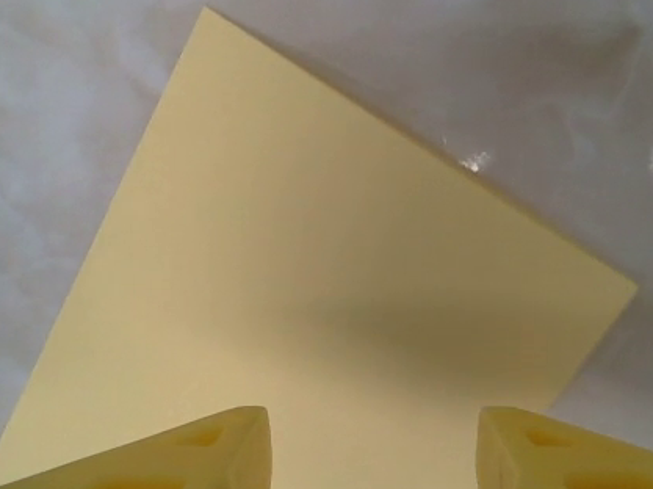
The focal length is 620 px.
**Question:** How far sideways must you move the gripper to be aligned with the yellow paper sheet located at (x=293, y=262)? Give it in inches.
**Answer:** 0.6 inches to the left

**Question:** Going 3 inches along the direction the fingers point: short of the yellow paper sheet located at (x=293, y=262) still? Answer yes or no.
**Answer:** no

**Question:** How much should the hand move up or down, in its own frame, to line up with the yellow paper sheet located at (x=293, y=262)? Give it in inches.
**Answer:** 0.4 inches up

